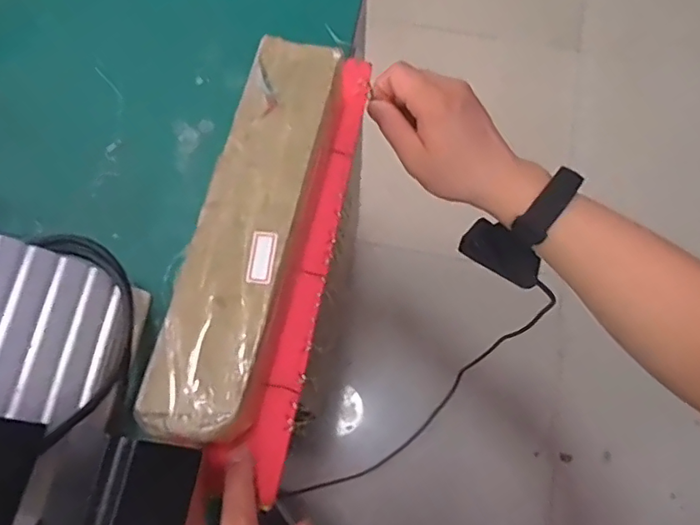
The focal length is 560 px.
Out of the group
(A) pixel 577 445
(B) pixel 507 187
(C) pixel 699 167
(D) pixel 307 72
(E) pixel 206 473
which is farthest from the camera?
(C) pixel 699 167

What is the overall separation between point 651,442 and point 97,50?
1.095 m

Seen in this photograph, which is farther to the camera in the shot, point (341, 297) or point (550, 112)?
point (550, 112)

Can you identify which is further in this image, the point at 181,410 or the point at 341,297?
the point at 341,297

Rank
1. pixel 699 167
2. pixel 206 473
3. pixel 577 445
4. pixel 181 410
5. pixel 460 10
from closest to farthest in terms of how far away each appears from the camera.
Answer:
1. pixel 181 410
2. pixel 206 473
3. pixel 577 445
4. pixel 699 167
5. pixel 460 10

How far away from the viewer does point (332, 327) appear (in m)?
1.127

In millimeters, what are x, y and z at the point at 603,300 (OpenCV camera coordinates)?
(196, 29, 433)

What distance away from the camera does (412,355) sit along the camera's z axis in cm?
115.6

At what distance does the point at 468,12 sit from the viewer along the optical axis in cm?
173.0

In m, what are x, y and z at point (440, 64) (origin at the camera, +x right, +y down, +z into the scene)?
(0.288, -0.629, 1.782)

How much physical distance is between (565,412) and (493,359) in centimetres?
16.9

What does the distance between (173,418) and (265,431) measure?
0.076 meters

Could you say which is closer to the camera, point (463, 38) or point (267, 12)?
point (267, 12)

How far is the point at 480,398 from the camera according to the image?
1117 millimetres

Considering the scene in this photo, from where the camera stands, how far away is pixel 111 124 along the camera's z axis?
48.1 centimetres

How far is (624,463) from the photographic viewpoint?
1.064m

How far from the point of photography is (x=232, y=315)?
1.115ft

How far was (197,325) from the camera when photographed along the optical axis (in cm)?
33.8

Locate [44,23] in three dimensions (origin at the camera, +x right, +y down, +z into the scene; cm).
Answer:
(-27.8, -21.7, 51.0)

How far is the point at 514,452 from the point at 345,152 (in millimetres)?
866

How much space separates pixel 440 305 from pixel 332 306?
223 millimetres

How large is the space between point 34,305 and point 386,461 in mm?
857

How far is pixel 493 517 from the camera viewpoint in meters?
1.071
